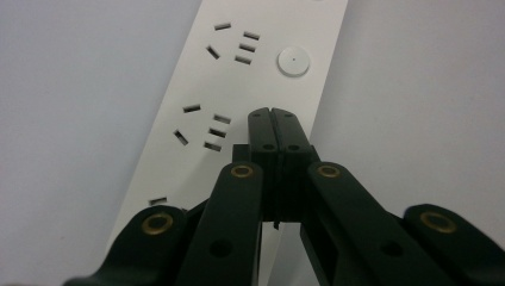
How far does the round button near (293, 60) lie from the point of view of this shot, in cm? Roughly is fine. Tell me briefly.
The round button near (293, 60) has a depth from the camera of 12 centimetres.

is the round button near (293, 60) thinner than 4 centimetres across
Yep

